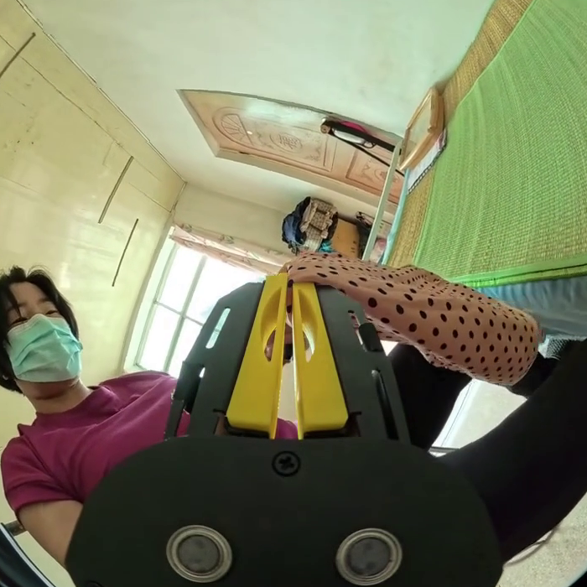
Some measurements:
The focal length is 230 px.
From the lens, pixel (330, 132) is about 1.4 m away.
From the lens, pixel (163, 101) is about 1.4 m away.
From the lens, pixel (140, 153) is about 2.2 m away.
